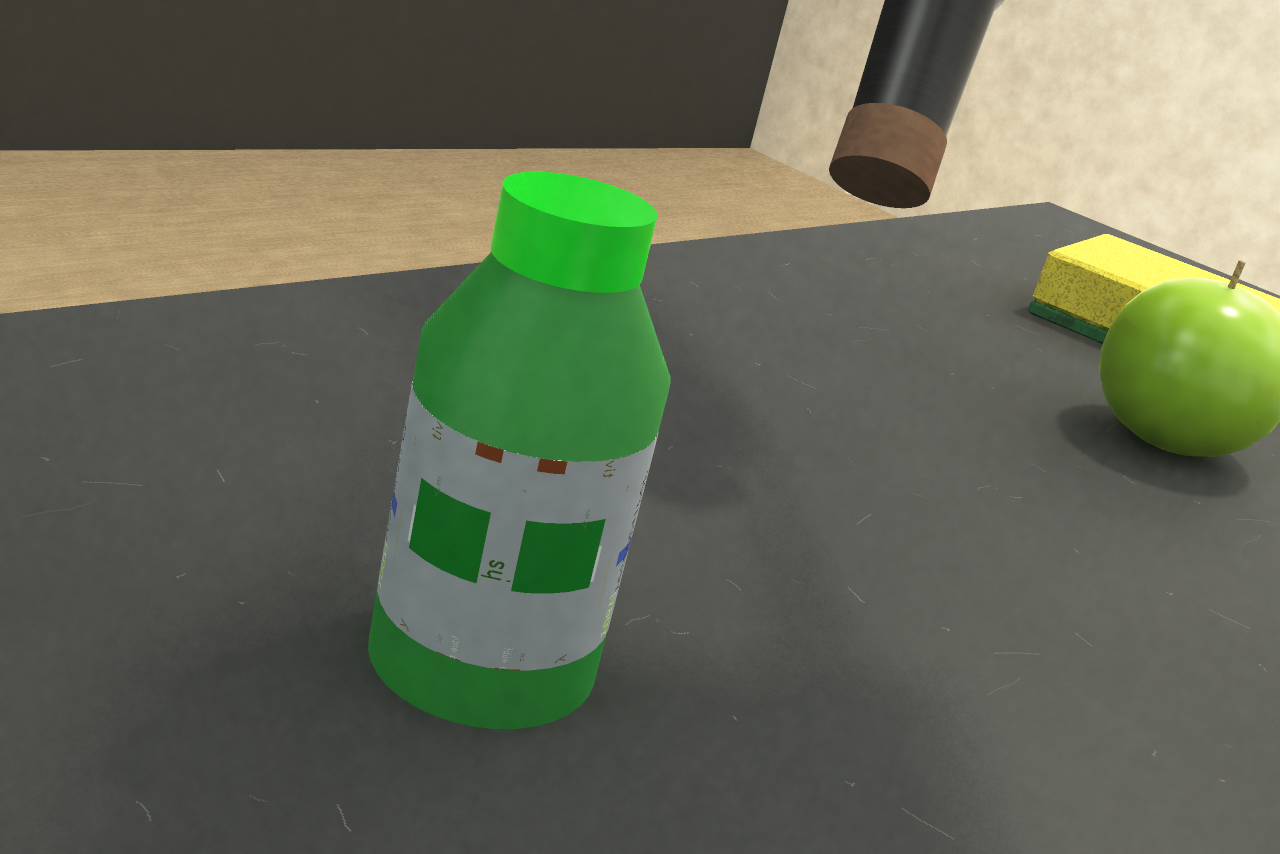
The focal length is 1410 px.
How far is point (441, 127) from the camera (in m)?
3.263
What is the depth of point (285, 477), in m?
0.363
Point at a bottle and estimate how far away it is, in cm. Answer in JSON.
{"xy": [523, 462], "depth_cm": 26.4}
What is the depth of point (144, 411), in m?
0.378
